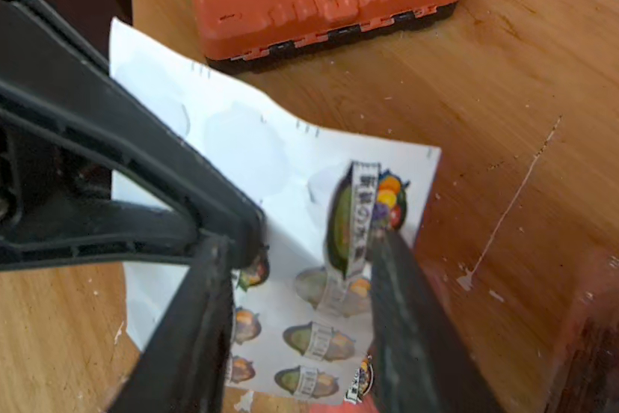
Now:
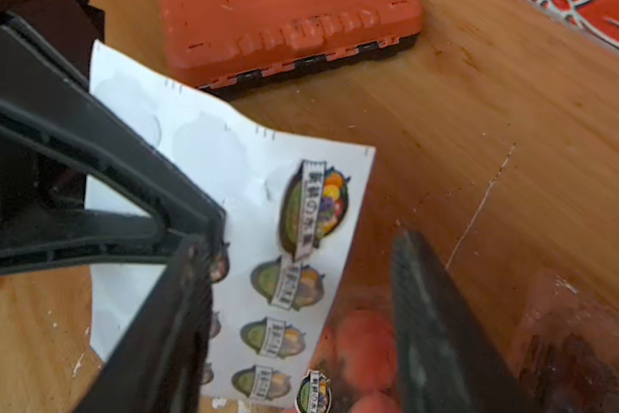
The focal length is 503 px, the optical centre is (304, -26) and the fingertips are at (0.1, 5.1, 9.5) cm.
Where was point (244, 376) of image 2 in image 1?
[288, 375]
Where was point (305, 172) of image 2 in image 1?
[355, 175]
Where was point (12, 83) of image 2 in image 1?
[24, 67]
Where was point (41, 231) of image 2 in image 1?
[65, 224]
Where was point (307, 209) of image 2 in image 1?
[358, 218]
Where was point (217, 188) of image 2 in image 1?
[254, 185]
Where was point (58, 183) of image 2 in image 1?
[84, 171]
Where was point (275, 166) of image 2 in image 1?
[320, 166]
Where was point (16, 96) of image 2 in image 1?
[29, 82]
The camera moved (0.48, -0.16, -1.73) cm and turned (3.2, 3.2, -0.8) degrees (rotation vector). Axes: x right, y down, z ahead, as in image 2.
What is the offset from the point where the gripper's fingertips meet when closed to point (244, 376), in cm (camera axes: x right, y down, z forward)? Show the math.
In image 1: (288, 375)
Lens distortion: small
Corrected for the turn = (288, 375) rotated by (-3.2, -3.2, 0.8) degrees = (252, 424)
Disparity in y = 424 - 376 = 48 px
Pixels from centre = 424 - (-26) = 450 px
Depth = (focal length · move down - pixels from centre · move ahead) / disparity = (503 · (-0.16) - 450 · (-1.73)) / 48 = (-80.48 - (-778.5)) / 48 = 698.02 / 48 = 14.5 cm
Right of the camera ≈ -1.7 cm
Down from the camera ≈ 10.8 cm
Offset = (right, down, depth) - fingertips = (-1.7, 10.8, 14.5) - (0.1, 5.1, 9.5) = (-1.8, 5.7, 5.0) cm
Is that point where the fingertips would close? no
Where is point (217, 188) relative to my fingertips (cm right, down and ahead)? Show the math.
In image 1: (254, 185)
Lens distortion: small, but non-square pixels can throw off triangulation
Depth ≈ 12.8 cm
Right of the camera ≈ -2.2 cm
Down from the camera ≈ 5.1 cm
Offset = (right, down, depth) - fingertips = (-2.2, 5.1, 12.8) - (0.1, 5.1, 9.5) = (-2.3, 0.0, 3.3) cm
Is that point where the fingertips would close? no
